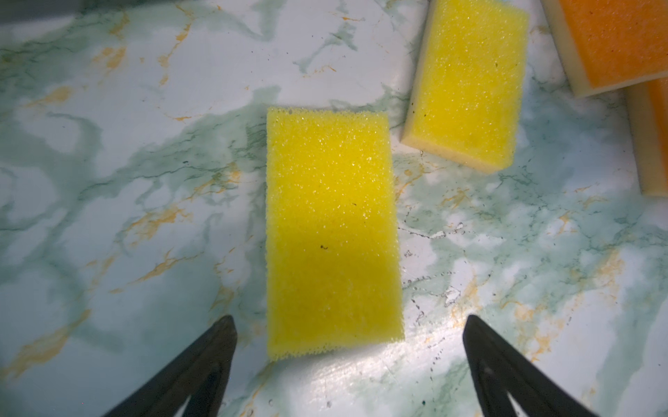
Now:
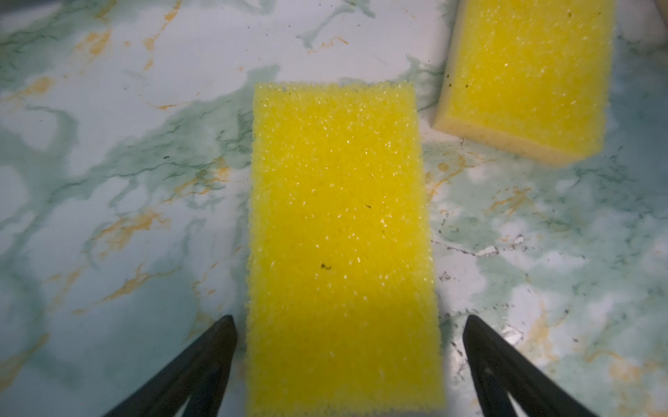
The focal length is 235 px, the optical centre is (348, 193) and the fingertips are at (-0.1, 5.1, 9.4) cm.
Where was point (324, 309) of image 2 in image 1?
[323, 277]
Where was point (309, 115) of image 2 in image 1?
[310, 134]
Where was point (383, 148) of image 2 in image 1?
[365, 161]
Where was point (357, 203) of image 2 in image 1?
[346, 201]
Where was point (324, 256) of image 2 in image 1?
[322, 240]
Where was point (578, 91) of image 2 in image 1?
[499, 121]
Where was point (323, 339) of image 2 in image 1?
[322, 298]
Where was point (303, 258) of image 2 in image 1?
[307, 241]
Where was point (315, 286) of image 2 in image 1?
[316, 261]
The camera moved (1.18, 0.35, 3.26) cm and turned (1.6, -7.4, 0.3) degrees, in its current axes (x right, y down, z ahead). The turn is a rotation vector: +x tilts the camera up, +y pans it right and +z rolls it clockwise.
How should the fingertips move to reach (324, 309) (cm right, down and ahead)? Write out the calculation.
Match in image 1: (323, 277)
Lens distortion: small
Without the rotation = (323, 277) rotated by (-1.6, 7.4, -0.3) degrees = (354, 284)
Disparity in x = 354 - 324 = 30 px
Pixels from centre = 354 - 348 = 6 px
Depth = (focal length * move right - pixels from centre * move ahead) / disparity = (235 * 1.18 - 6 * 3.26) / 30 = (277.3 - 19.56) / 30 = 257.74 / 30 = 8.6 cm
Right of the camera ~ -0.9 cm
Down from the camera ~ 4.0 cm
Offset = (right, down, depth) - fingertips = (-0.9, 4.0, 8.6) - (-0.1, 5.1, 9.4) = (-0.8, -1.1, -0.8) cm
Between the fingers? maybe
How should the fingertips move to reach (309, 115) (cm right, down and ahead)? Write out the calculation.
Match in image 1: (310, 134)
Lens distortion: small
Without the rotation = (310, 134) rotated by (-1.6, 7.4, -0.3) degrees = (341, 142)
Disparity in x = 341 - 309 = 32 px
Pixels from centre = 341 - 348 = -7 px
Depth = (focal length * move right - pixels from centre * move ahead) / disparity = (235 * 1.18 - (-7) * 3.26) / 32 = (277.3 - (-22.82)) / 32 = 300.12 / 32 = 9.4 cm
Right of the camera ~ -1.6 cm
Down from the camera ~ -2.9 cm
Offset = (right, down, depth) - fingertips = (-1.6, -2.9, 9.4) - (-0.1, 5.1, 9.4) = (-1.5, -8.0, 0.0) cm
Between the fingers? no
